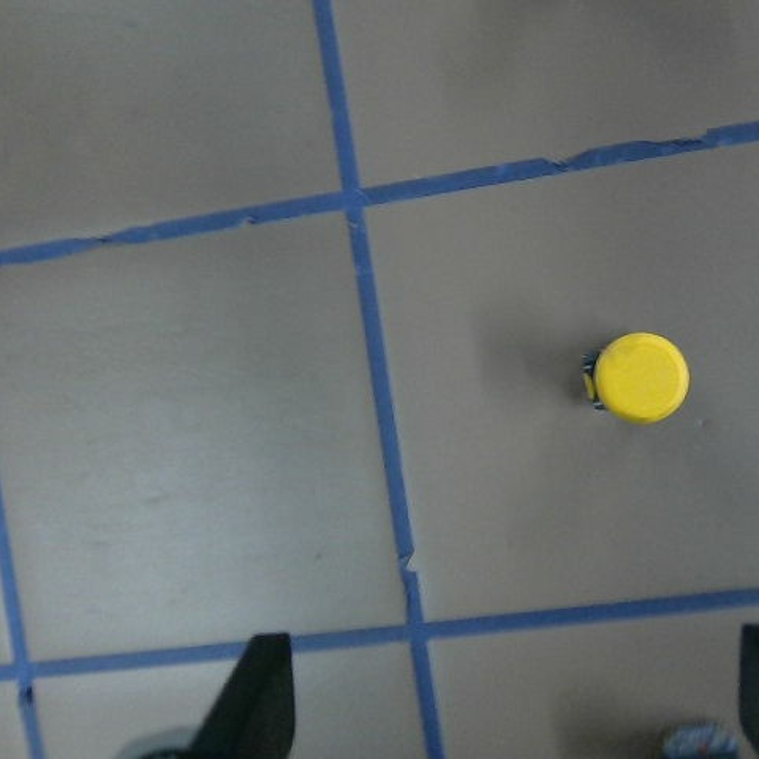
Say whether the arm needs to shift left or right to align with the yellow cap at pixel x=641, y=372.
right
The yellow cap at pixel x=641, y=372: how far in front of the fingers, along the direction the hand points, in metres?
0.154
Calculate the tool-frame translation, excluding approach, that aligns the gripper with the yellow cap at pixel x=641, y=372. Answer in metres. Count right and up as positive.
[0.065, 0.044]
